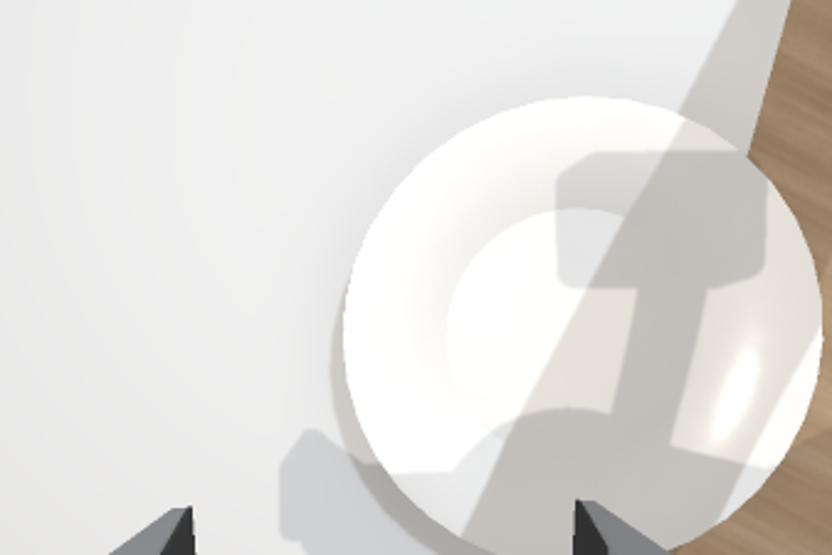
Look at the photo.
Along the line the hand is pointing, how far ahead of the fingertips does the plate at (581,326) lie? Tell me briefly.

The gripper's remaining advance to be level with the plate at (581,326) is 9.0 cm.

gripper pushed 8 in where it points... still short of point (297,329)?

no

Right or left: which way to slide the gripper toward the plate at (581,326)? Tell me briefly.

Relative to the gripper, the plate at (581,326) is on the right.

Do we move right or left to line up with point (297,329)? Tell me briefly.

To bring the tool in line with point (297,329), nudge it left.

